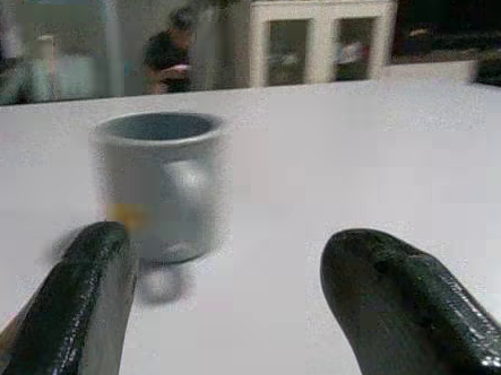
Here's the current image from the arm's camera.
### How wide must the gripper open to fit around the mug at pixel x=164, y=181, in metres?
0.074 m

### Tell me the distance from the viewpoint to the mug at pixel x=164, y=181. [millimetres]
267 mm

